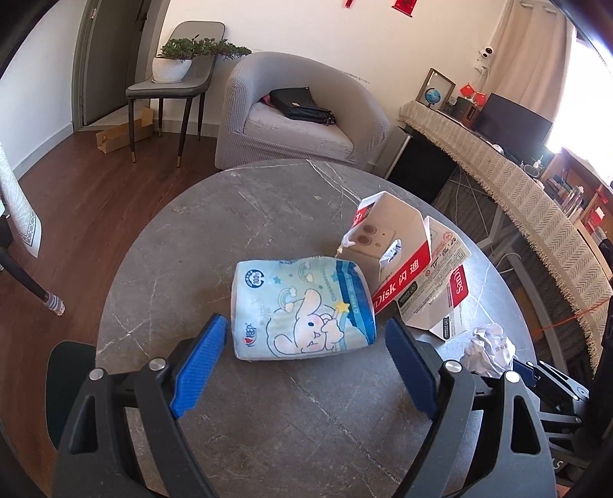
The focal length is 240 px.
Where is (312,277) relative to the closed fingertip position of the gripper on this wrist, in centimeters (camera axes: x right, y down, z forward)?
(0.5, -2.2, 0.2)

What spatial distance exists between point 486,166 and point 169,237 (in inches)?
44.07

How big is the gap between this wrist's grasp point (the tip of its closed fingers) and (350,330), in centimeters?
2.8

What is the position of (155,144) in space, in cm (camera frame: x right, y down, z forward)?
(-94.7, -69.1, 115.6)

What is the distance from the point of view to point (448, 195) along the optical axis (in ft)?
4.729

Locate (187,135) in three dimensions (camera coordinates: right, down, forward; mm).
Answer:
(-810, -822, 1340)

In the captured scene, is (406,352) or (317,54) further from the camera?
(317,54)

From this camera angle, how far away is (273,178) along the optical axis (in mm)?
243

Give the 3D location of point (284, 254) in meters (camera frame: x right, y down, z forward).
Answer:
(-0.015, 0.001, 0.175)

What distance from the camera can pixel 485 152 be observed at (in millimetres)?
732

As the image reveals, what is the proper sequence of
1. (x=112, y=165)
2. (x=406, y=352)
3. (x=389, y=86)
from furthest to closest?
(x=389, y=86), (x=112, y=165), (x=406, y=352)

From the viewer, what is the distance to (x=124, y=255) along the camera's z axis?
2.127ft

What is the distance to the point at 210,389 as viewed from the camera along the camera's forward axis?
9.8cm

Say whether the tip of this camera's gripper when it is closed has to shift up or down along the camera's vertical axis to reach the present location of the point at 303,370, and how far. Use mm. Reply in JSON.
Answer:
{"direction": "down", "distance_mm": 31}

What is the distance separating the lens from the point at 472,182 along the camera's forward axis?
1.234 metres

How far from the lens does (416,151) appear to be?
4.198 feet

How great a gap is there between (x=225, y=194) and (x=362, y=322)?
6.28 inches

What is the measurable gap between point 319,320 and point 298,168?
0.688ft

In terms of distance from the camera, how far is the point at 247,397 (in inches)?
4.00

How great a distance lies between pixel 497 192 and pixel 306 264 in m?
0.980

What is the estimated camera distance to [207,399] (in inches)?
3.69

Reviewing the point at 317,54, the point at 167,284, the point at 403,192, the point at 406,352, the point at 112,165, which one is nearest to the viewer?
the point at 406,352

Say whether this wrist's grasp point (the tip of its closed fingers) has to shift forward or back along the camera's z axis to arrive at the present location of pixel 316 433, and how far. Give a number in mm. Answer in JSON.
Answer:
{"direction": "back", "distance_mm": 34}

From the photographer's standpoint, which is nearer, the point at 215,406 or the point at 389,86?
the point at 215,406

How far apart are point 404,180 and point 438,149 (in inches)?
12.90

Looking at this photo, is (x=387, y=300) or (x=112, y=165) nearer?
(x=387, y=300)

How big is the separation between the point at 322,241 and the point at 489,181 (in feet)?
3.172
